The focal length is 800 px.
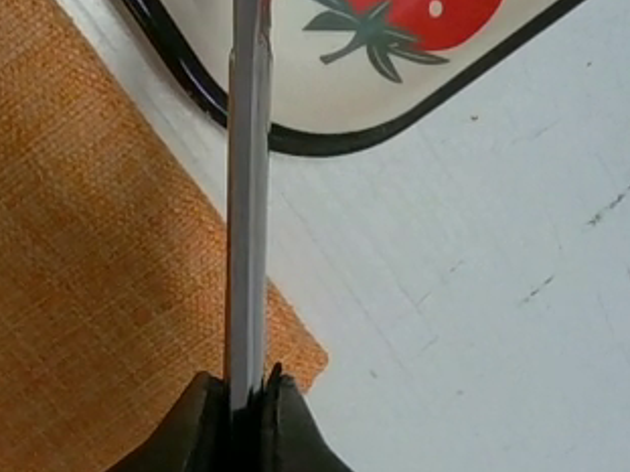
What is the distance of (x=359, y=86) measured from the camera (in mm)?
215

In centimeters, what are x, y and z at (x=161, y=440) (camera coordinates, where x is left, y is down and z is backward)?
(2.1, 2.8, -10.5)

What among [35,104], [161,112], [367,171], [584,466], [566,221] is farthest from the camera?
[584,466]

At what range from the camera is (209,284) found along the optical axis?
0.676ft

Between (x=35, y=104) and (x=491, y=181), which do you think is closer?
(x=35, y=104)

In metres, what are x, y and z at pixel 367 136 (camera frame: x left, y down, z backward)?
(-0.014, -0.026, -0.212)

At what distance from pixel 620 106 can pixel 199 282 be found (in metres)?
0.145

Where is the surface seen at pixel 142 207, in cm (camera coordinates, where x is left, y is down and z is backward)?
(4.3, -0.7, -19.6)

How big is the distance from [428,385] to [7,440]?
0.435ft

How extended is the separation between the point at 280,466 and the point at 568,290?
196 mm

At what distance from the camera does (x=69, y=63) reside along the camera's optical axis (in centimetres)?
18.3

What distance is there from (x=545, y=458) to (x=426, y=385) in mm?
64

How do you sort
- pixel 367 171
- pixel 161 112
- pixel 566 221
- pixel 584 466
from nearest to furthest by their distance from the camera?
pixel 161 112 → pixel 367 171 → pixel 566 221 → pixel 584 466

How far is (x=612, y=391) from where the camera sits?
11.40 inches

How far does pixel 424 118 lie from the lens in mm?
235

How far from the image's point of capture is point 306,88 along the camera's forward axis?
21.4 cm

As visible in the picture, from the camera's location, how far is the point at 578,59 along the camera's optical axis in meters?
0.246

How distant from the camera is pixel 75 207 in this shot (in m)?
0.192

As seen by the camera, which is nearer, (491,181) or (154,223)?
(154,223)

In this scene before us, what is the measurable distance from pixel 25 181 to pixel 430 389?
0.479 ft

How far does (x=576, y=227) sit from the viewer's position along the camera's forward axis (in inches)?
10.37

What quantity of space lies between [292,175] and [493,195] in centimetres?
6.6
